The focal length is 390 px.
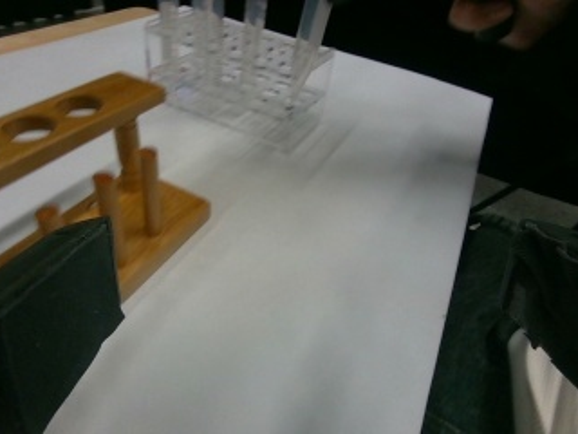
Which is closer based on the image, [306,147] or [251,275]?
[251,275]

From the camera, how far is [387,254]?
0.271 meters

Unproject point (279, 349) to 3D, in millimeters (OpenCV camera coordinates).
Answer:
(-5, 69, 204)

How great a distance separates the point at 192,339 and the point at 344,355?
3.14 inches

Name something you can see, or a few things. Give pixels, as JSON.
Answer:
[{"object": "clear rack", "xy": [246, 67]}]

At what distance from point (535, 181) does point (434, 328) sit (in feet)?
4.342

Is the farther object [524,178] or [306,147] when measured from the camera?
[524,178]

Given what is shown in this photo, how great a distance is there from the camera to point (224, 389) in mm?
184

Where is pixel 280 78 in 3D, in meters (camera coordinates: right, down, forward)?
(-0.007, -0.109, 0.310)

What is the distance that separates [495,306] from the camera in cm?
28.9

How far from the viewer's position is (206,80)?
0.349m

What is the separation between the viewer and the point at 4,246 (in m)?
0.225

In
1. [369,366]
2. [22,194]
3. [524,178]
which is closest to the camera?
[369,366]

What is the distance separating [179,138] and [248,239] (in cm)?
13.6

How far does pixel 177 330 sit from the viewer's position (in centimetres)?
20.4

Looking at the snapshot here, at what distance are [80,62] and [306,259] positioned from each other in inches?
14.25

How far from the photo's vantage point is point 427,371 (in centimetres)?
20.8

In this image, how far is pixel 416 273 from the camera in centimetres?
26.1
